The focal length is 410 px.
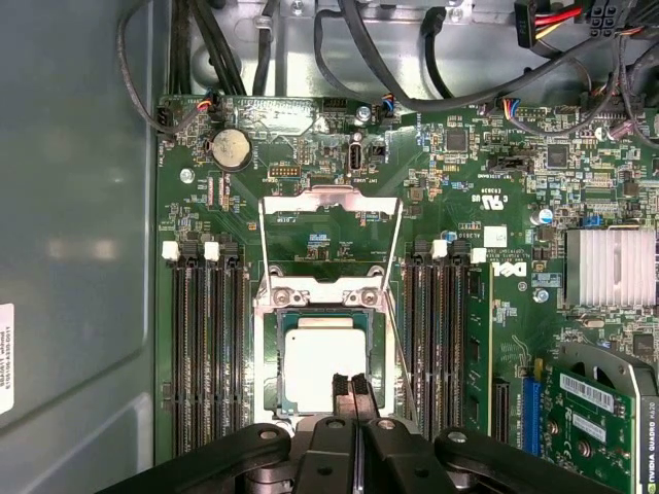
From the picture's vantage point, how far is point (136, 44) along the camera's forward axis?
0.195 m

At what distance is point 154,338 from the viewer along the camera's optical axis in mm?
220

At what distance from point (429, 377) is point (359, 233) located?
8.8 centimetres

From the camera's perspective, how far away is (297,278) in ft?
0.713

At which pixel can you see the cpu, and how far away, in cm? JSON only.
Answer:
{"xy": [324, 362], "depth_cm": 21.6}

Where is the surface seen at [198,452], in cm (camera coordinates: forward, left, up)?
(9.7, 3.1, -4.7)

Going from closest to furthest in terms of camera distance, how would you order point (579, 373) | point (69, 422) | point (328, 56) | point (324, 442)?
1. point (324, 442)
2. point (69, 422)
3. point (579, 373)
4. point (328, 56)

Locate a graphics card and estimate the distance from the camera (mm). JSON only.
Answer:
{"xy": [602, 413], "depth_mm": 174}

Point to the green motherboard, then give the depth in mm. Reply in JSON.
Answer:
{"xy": [310, 144], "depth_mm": 224}

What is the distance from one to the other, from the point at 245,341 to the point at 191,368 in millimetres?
32

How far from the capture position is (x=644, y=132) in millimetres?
234

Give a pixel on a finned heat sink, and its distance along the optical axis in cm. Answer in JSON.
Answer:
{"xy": [610, 268], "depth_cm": 21.9}

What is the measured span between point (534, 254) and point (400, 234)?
78 mm

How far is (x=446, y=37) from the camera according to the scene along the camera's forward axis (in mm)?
242

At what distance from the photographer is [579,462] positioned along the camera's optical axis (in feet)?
0.617

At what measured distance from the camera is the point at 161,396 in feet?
0.718

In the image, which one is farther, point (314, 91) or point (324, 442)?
point (314, 91)

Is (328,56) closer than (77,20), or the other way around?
(77,20)

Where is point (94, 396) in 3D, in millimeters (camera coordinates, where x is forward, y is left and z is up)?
(163, 94, -57)

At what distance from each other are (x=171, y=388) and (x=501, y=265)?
194 mm

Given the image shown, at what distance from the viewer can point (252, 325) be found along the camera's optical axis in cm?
22.2
